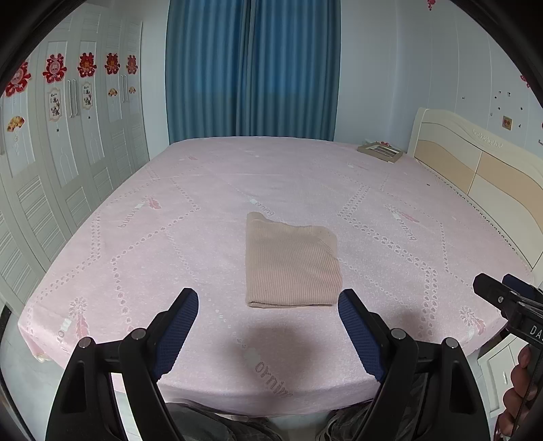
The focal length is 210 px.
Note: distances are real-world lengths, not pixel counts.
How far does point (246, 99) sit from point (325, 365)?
7.448 feet

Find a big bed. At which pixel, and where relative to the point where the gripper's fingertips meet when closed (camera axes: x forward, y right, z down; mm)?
(210, 210), offset (554, -193, -120)

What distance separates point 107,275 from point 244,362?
16.74 inches

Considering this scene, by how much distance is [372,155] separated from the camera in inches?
55.38

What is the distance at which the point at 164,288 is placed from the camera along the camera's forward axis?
0.425m

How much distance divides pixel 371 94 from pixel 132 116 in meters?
2.757

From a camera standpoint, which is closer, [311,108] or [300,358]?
[300,358]

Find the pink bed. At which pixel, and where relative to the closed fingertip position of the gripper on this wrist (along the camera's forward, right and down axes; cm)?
(170, 210), offset (54.9, -34.6, -12.4)

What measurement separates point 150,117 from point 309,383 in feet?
9.241

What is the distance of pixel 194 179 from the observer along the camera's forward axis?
0.893m

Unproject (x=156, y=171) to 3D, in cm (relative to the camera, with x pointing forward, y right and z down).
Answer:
(100.3, -62.1, -36.1)

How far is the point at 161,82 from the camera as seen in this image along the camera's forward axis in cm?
169.9

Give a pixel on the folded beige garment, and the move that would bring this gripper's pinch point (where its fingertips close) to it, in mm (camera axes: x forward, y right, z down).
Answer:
(292,261), offset (356, 57, 25)

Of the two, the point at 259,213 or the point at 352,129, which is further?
the point at 352,129

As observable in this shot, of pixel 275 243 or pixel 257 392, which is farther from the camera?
pixel 275 243

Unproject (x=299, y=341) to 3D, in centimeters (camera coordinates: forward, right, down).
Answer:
(33.7, 5.5, 18.8)

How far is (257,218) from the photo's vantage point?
622 mm

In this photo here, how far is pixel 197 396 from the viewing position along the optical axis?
0.852ft

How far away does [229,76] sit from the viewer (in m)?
1.701

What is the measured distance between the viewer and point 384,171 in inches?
44.94
